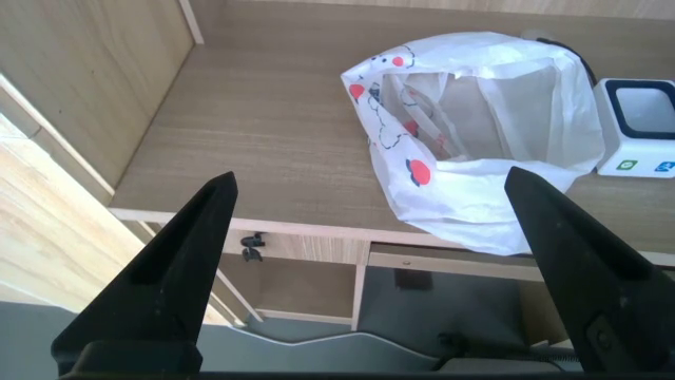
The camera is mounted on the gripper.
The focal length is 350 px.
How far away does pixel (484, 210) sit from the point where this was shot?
Maybe 32.7 cm.
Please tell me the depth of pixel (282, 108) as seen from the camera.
48.9 cm, roughly.
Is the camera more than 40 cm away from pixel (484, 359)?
Yes
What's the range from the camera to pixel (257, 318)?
That's 95.4 cm.
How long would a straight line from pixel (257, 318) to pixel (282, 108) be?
Somewhere around 67.0 cm.
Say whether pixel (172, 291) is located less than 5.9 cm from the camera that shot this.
No
